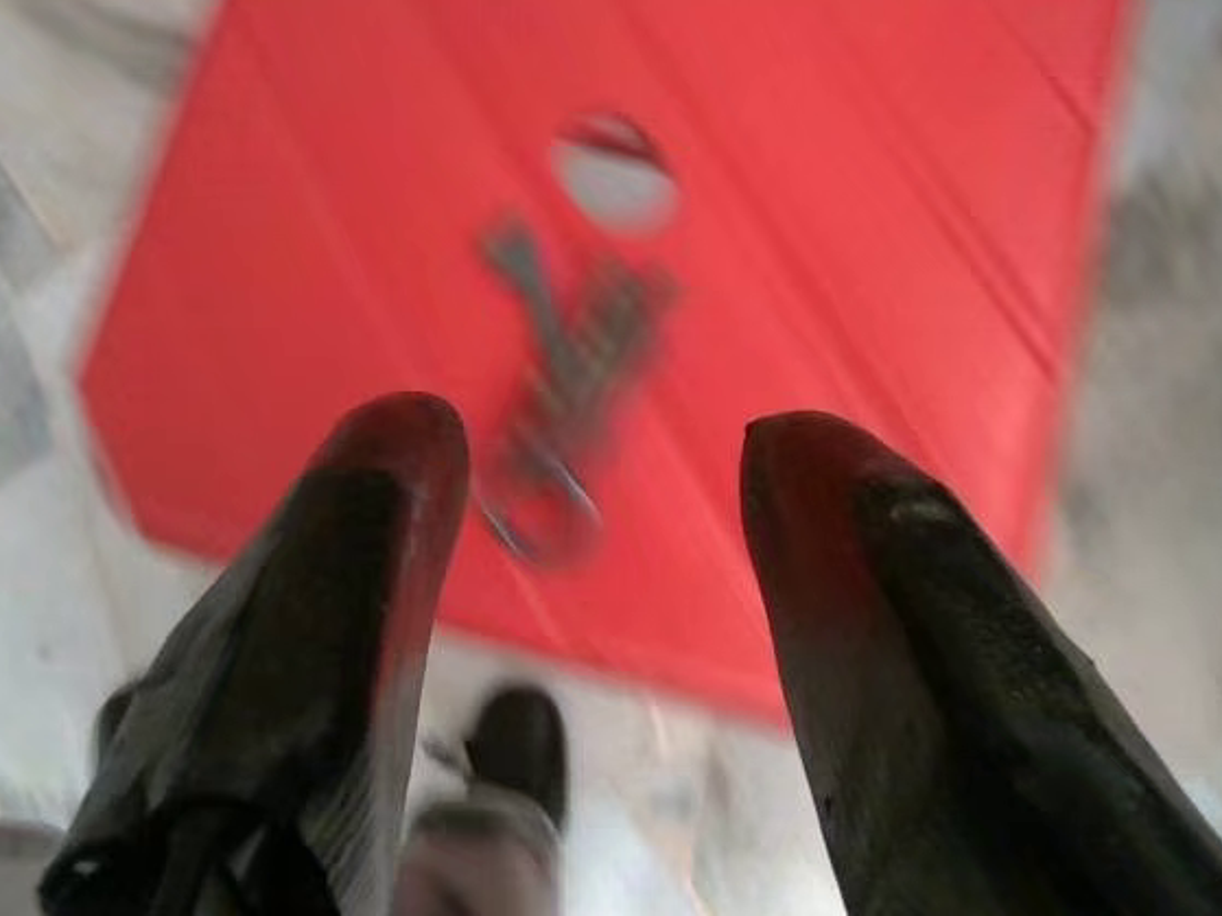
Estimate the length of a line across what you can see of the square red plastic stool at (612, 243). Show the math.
Physical size ≈ 24.4 cm
Edges: (162, 166), (1069, 323)
Apparent size = √((1069 - 162)² + (323 - 166)²) = 920 px
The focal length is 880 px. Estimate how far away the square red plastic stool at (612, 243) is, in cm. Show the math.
Distance = focal length × physical size / apparent size = 880 × 24.4 / 920 = 23.3 cm
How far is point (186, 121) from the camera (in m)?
0.246
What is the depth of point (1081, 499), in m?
0.625
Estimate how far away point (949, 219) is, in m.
0.224
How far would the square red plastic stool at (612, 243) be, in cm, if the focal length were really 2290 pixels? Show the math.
Distance = focal length × physical size / apparent size = 2290 × 24.4 / 920 = 60.7 cm
